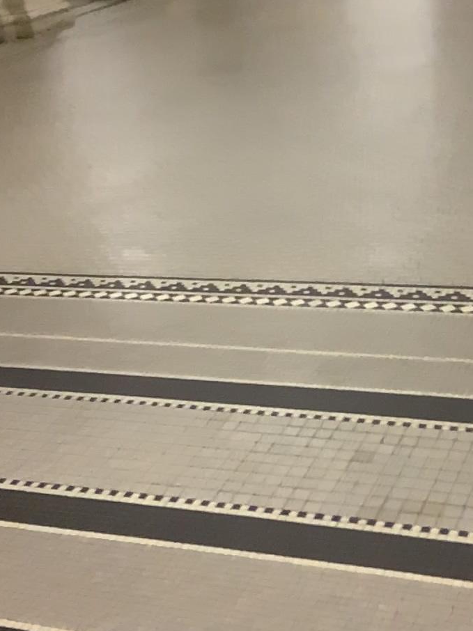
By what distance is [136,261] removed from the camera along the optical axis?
13.6ft

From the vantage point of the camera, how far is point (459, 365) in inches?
118

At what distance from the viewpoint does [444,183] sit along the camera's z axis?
4.45 m

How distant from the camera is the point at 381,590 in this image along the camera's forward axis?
216 cm

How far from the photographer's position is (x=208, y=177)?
4.90 metres

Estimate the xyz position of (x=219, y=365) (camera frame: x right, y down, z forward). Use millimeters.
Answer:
(-48, 147, 3227)

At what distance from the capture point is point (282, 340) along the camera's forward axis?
10.9ft

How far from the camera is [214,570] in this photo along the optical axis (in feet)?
7.59

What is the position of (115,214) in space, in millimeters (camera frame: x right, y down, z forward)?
(-502, -419, 4618)

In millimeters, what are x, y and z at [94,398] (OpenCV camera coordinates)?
(-401, 232, 3176)

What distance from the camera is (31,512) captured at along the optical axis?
2.64m

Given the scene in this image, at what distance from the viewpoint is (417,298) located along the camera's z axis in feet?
11.3
